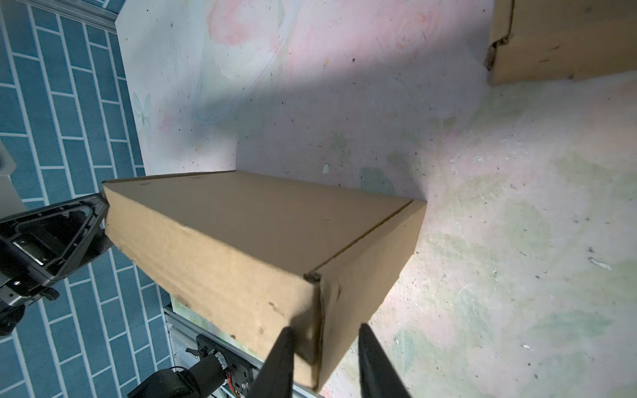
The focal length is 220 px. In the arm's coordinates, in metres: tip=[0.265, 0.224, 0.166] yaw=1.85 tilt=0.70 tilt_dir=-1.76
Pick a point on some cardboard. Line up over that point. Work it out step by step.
Cardboard: at (270, 253)
Where the gripper would land: (321, 337)
Gap right in the image ≈ -0.026 m
Gap up in the image ≈ 0.029 m
Image right, in the arm's axes = (cos(yaw), sin(yaw)) = (cos(1.85), sin(1.85)) = (-0.276, 0.961)
Image up, in the arm's axes = (-sin(yaw), cos(yaw)) = (-0.961, -0.276)
Move = gap right · image right + gap up · image up = -0.026 · (-0.276, 0.961) + 0.029 · (-0.961, -0.276) = (-0.021, -0.033) m
Target = tip + move = (0.265, 0.224) + (-0.021, -0.033) = (0.244, 0.191) m
Length of the move = √((-0.021)² + (-0.033)²) = 0.039 m
Lined up before moving (within 0.02 m)? 0.039 ≥ 0.02, so no
